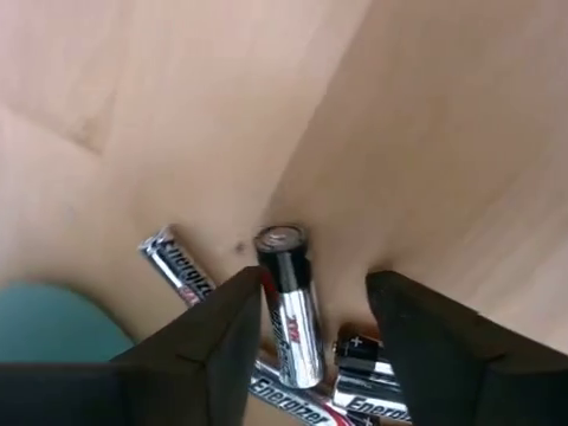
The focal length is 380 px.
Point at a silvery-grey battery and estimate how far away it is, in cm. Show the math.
Position in the image: (279, 240)
Edges: (268, 310), (315, 303)
Size in the image = sqrt((315 - 268)**2 + (310 - 303)**2) = 48 px
True size ~ 1.2 cm
Distance from the camera = focal length * true size / size in the image = 380 * 1.2 / 48 = 9.5 cm
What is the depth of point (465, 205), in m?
0.083
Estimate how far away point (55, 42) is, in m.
0.085
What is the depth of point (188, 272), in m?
0.104
